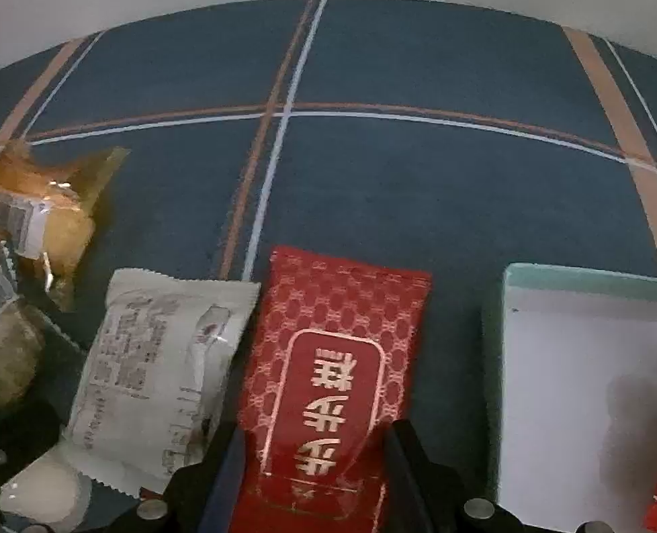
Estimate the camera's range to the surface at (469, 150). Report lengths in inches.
Close to 7.5 inches.
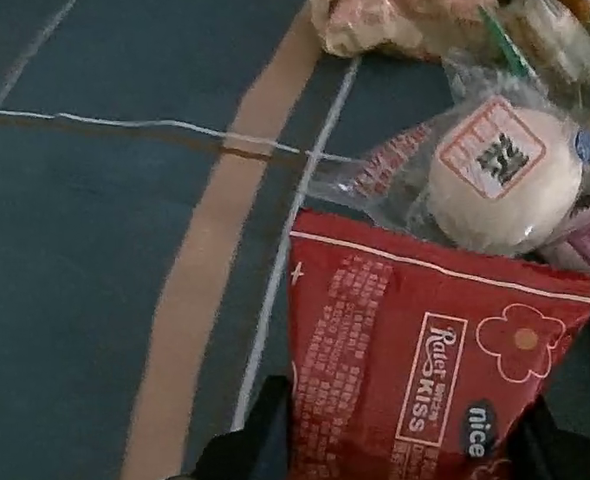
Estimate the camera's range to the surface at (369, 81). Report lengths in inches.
Close to 9.7 inches.
